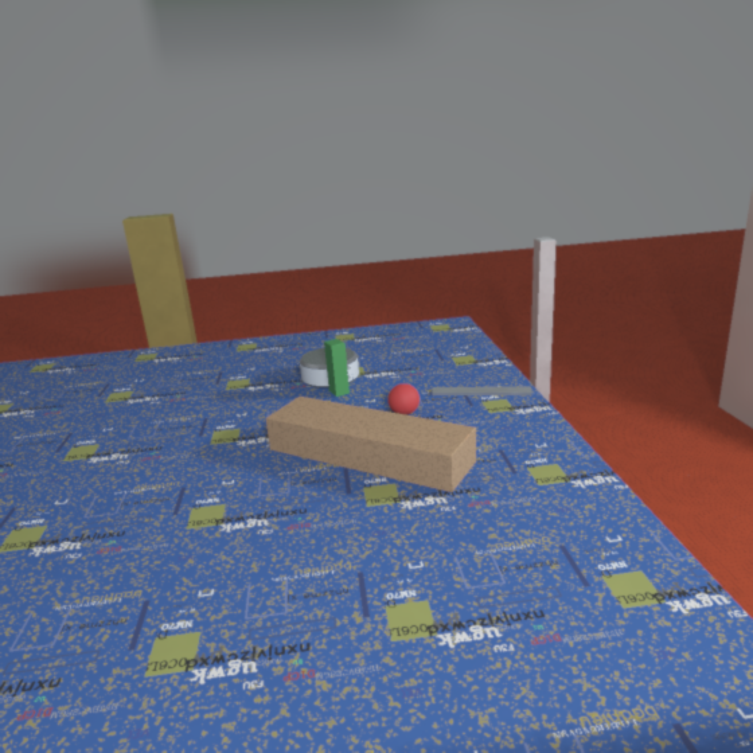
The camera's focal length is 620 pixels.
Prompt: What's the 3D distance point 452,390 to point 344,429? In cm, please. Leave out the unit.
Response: 22.2

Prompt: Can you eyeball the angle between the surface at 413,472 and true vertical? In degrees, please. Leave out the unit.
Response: 0

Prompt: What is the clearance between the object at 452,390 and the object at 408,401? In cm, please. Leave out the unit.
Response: 4.7

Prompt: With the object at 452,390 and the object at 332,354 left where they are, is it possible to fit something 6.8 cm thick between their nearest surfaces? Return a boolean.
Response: True

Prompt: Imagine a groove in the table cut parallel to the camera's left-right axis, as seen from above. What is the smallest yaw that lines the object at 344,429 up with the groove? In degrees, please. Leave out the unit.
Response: 29

